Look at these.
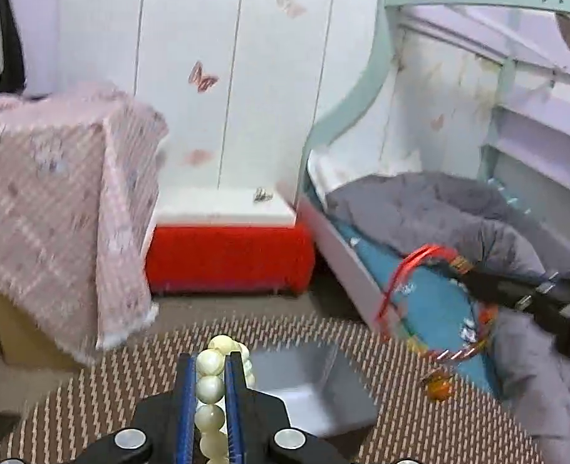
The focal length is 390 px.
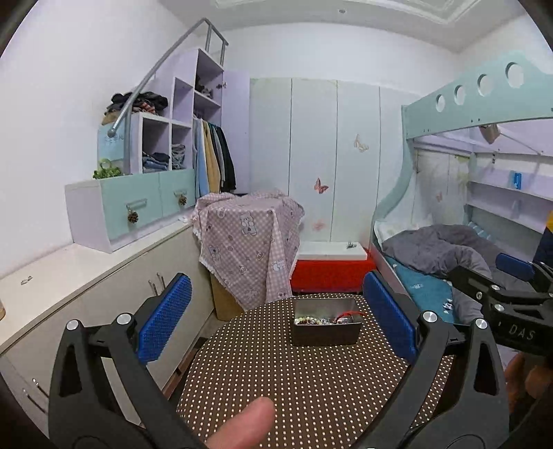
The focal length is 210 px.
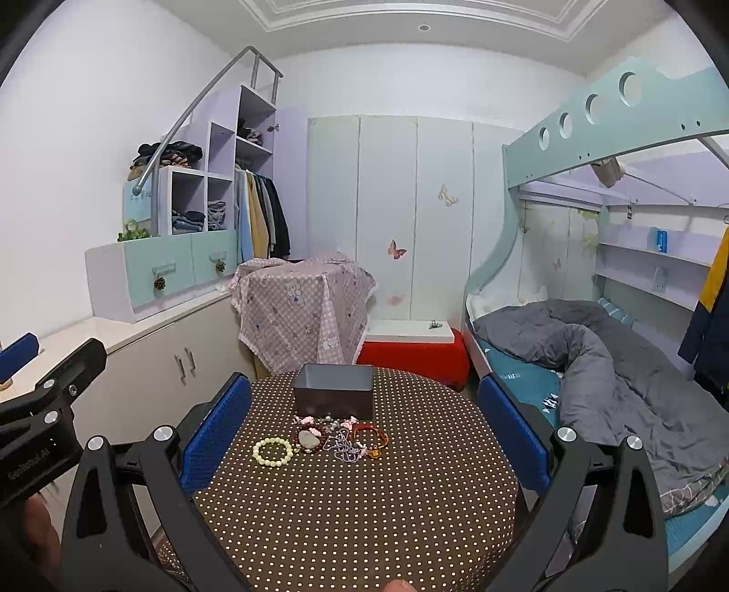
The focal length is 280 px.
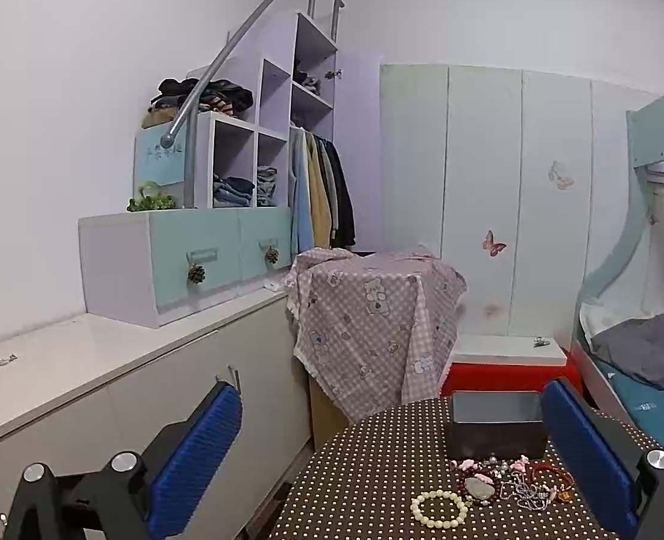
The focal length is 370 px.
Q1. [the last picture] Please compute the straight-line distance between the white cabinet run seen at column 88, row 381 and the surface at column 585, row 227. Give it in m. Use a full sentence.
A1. In the real scene, the white cabinet run seen at column 88, row 381 and the surface at column 585, row 227 are separated by 2.1 m, point to point.

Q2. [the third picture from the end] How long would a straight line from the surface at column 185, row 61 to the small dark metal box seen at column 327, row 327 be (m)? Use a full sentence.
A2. Taking depth into account, the surface at column 185, row 61 and the small dark metal box seen at column 327, row 327 are 1.7 m apart.

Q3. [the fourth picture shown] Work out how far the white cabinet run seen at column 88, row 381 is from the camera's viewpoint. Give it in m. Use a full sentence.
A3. In camera coordinates, the white cabinet run seen at column 88, row 381 has a depth of 0.6 m.

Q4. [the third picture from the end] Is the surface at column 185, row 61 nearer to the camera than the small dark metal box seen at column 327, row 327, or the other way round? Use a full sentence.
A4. Comparing how far the small dark metal box seen at column 327, row 327 and the surface at column 185, row 61 are from the camera, the nearer is the small dark metal box seen at column 327, row 327.

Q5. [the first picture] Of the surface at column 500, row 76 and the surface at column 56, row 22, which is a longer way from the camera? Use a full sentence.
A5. Comparing the surface at column 500, row 76 with the surface at column 56, row 22, the object at greater depth is the surface at column 500, row 76.

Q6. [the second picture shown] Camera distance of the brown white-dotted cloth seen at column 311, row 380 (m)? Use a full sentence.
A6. The brown white-dotted cloth seen at column 311, row 380 lies at roughly 0.3 m from the camera.

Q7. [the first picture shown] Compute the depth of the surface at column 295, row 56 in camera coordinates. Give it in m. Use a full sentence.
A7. The surface at column 295, row 56 lies at roughly 1.6 m from the camera.

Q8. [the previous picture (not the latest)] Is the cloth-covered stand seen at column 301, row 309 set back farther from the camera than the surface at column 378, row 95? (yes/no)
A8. no

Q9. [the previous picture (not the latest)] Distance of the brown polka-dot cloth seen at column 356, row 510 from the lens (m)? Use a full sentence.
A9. Along the camera's viewing axis, the brown polka-dot cloth seen at column 356, row 510 is 0.3 m out.

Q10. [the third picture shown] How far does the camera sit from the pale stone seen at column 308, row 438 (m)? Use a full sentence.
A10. Looking through the camera, the pale stone seen at column 308, row 438 is about 0.4 m away.

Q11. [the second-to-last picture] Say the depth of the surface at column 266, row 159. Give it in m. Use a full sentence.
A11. Seen from the camera, the surface at column 266, row 159 lies at a depth of 1.7 m.

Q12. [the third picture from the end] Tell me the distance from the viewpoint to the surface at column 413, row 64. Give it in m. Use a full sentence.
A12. The distance between the lens and the surface at column 413, row 64 is 1.4 m.

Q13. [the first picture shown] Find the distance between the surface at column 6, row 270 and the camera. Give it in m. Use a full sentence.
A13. The camera is separated from the surface at column 6, row 270 by 0.9 m.

